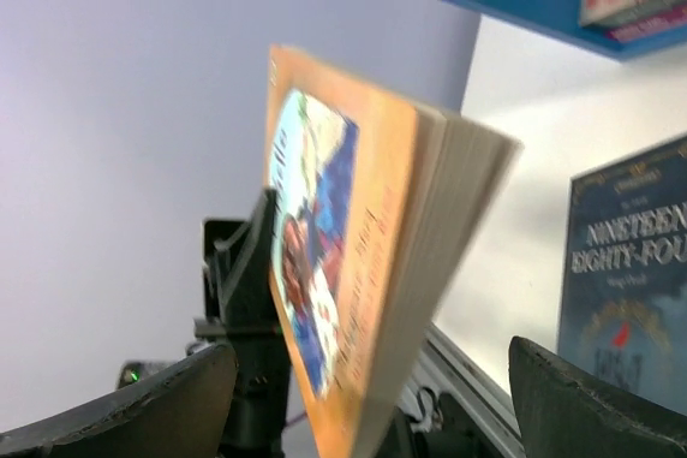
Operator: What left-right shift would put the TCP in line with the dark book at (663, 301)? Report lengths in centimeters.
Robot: right: 16.7cm
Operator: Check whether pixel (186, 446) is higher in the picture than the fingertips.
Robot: no
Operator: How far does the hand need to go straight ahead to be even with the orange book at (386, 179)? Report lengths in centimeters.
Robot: 1.9cm
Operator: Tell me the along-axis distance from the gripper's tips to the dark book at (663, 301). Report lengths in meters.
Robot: 0.090m
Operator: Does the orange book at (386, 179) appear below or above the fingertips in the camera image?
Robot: above
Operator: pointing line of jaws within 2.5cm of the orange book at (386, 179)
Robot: no
